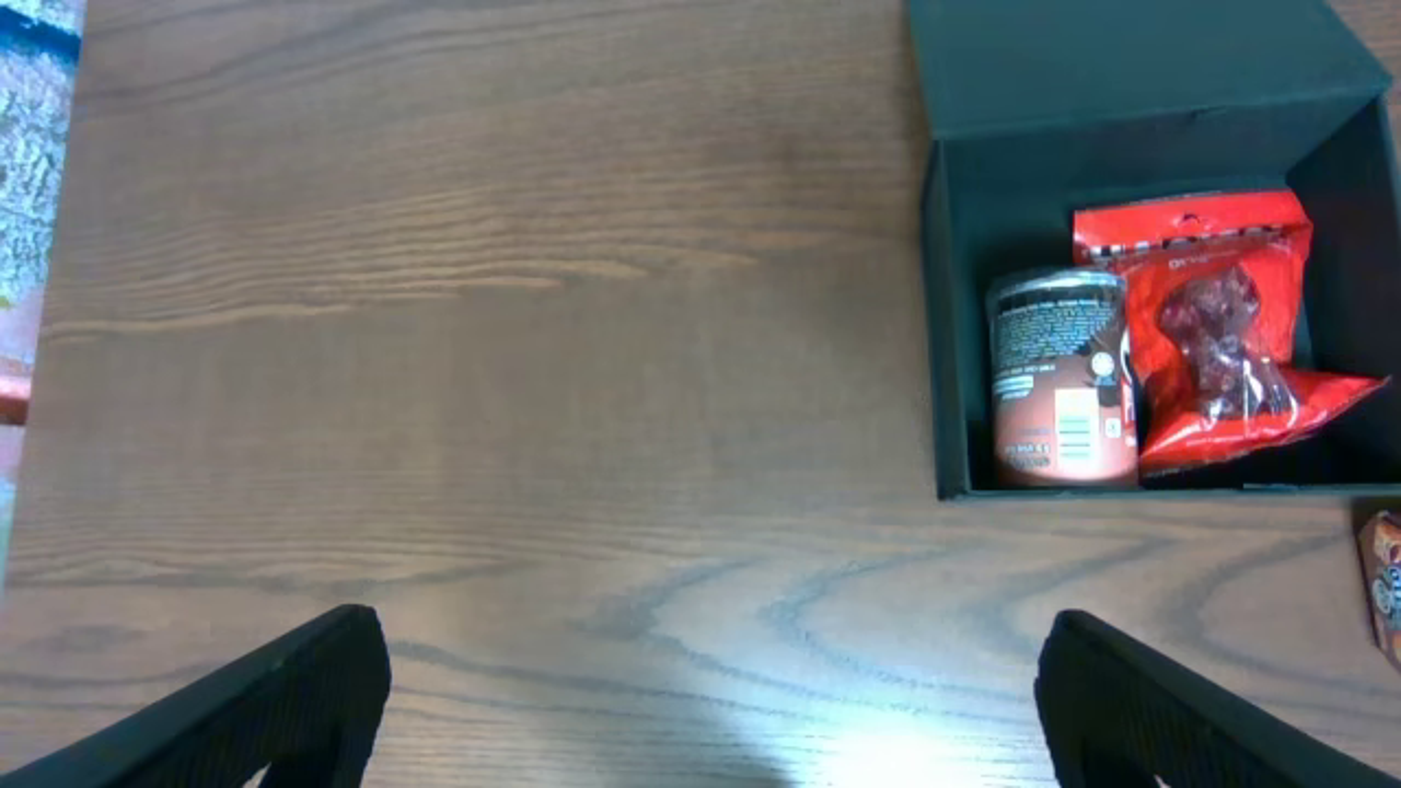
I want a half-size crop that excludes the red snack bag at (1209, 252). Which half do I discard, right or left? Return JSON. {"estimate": "right"}
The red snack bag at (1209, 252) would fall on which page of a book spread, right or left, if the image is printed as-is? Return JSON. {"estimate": "right"}
